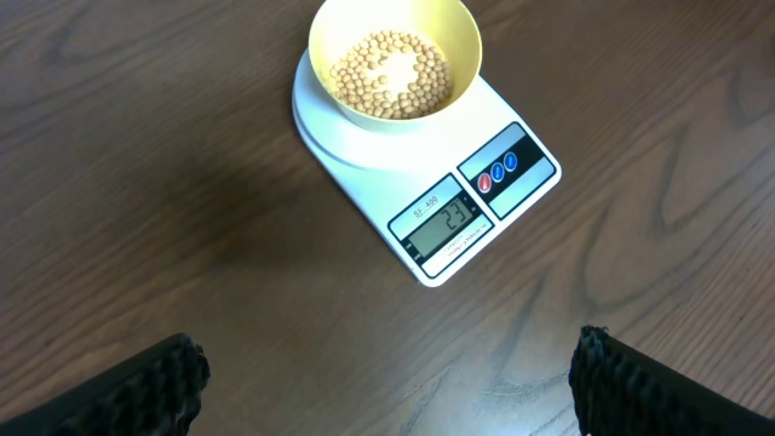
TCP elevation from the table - 211 millimeters
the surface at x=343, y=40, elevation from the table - 51 millimeters
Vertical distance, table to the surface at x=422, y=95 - 51 millimeters
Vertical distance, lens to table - 312 millimeters
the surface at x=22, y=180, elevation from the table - 0 millimeters
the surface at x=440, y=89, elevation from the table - 49 millimeters
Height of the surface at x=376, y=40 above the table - 49 millimeters
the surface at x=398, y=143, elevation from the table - 37 millimeters
